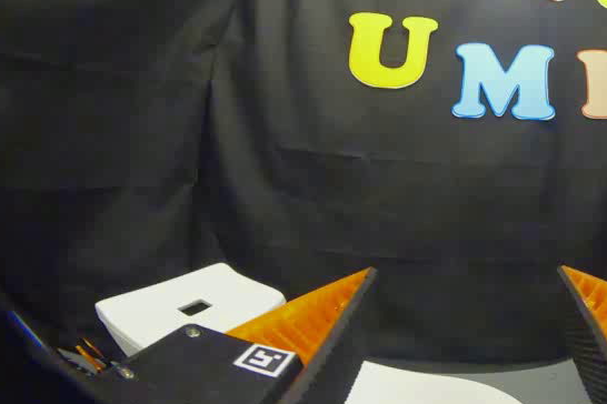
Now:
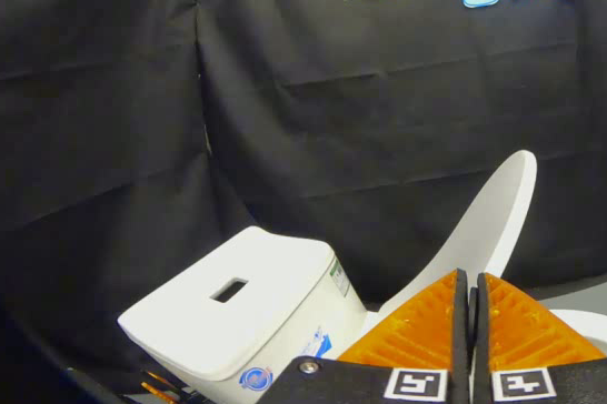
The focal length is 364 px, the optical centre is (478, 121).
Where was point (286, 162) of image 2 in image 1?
[260, 213]
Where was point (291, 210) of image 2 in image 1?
[257, 254]
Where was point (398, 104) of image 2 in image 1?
[371, 189]
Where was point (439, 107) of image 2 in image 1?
[407, 198]
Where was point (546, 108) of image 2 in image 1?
[505, 219]
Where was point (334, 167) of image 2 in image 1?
[301, 228]
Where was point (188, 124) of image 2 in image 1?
[183, 157]
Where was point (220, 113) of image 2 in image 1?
[214, 155]
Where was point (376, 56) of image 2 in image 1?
[363, 141]
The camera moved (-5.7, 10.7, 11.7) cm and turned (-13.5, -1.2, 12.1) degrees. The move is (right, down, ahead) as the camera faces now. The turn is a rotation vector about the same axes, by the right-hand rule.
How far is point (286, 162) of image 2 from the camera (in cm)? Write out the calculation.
Same point in image 1: (260, 213)
Lens distortion: too large to triangulate
Depth ~ 105.5 cm
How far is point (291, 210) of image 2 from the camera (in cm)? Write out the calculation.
Same point in image 1: (257, 254)
Lens distortion: too large to triangulate
Depth ~ 107.1 cm
